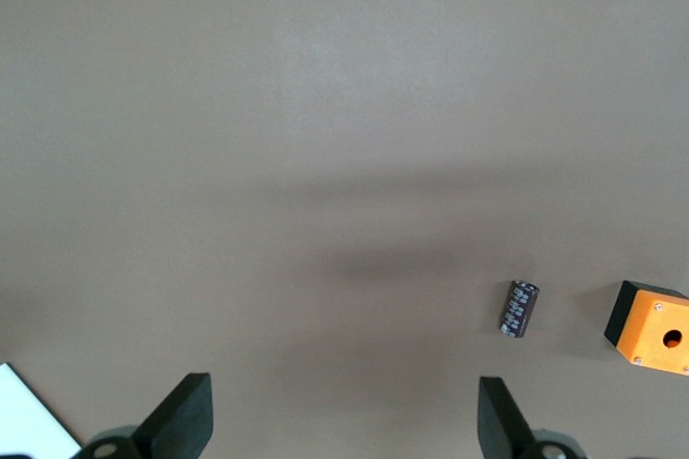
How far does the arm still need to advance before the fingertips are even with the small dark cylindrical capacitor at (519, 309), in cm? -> 34.9 cm.
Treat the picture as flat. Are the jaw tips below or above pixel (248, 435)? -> Above.
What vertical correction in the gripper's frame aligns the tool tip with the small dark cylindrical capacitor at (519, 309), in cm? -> Down: 8.1 cm.
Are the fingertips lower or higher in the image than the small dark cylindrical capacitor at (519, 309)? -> Lower.
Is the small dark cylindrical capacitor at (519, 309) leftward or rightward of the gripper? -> Right.
